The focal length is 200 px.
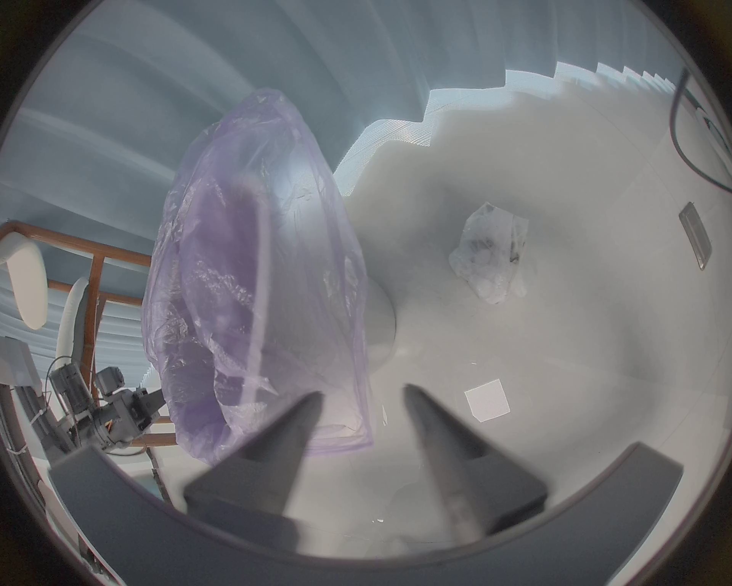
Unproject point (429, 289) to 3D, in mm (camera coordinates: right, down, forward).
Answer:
(105, -7, 311)

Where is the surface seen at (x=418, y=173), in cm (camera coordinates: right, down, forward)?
(10.7, -24.2, 35.1)

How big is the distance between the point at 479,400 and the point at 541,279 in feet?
0.661

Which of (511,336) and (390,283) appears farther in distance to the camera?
(390,283)

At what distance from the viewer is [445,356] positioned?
0.289m

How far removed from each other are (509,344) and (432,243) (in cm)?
19.9

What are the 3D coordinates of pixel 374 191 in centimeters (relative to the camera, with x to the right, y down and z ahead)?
(2.0, -21.9, 39.3)

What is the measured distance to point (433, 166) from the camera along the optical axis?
33.8cm

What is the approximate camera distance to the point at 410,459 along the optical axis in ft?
0.879

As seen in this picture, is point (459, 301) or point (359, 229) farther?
point (359, 229)

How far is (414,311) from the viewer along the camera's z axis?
32.0 centimetres

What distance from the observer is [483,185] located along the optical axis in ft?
0.922

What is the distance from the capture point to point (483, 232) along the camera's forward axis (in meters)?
0.197

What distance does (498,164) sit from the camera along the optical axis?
275 mm

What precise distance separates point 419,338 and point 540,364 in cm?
19.4

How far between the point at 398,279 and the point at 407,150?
1.000ft

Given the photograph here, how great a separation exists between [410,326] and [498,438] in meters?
0.232

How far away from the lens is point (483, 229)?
196 millimetres

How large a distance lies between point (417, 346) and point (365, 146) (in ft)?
1.582

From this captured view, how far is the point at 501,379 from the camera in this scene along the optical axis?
0.241m

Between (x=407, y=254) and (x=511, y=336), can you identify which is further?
(x=407, y=254)
